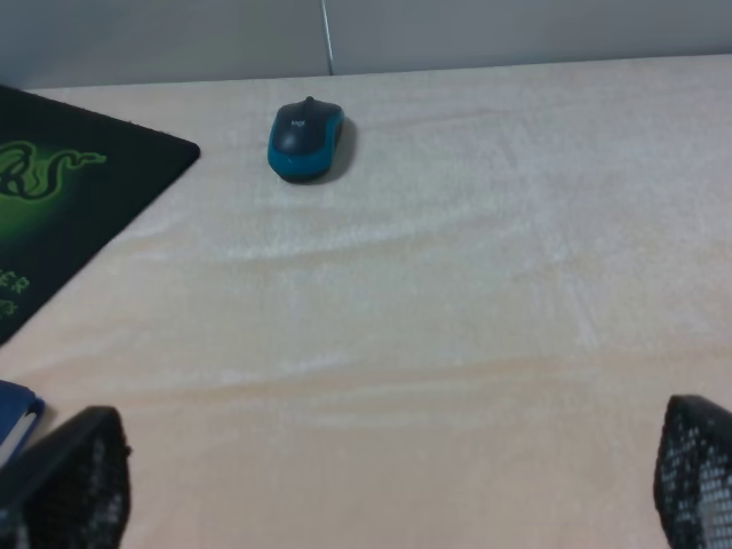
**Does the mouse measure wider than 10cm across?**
No

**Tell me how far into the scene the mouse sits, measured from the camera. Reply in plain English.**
The estimated depth of the mouse from the camera is 54.6cm.

